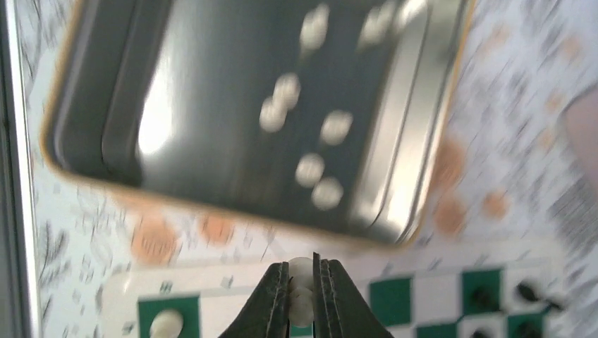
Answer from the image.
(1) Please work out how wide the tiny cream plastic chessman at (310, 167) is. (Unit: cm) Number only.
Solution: 1.7
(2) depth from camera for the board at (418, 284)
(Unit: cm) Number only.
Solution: 21.6
